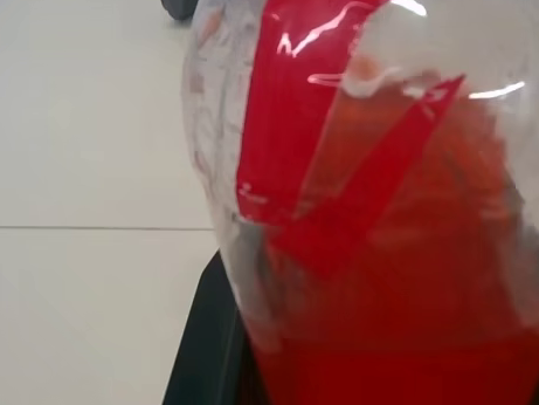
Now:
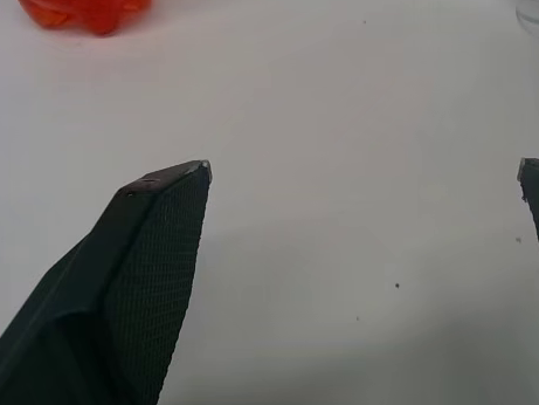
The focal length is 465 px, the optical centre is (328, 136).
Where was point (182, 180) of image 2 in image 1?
on the gripper
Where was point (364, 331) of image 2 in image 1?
out of view
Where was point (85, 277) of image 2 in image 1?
on the gripper
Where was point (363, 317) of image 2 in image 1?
out of view
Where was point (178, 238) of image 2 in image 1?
on the gripper
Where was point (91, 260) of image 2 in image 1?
on the gripper
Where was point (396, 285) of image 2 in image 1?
out of view
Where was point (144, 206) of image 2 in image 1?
on the gripper
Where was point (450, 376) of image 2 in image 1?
out of view
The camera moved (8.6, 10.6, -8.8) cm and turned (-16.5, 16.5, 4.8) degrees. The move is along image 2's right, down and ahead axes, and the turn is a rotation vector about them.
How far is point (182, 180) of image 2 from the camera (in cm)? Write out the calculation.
Match in image 1: it moves with the camera, so can't triangulate
Depth by eye ≈ 8.6 cm
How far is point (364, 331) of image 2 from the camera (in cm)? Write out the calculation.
Match in image 1: out of view, so can't triangulate
Depth by eye ≈ 13.1 cm
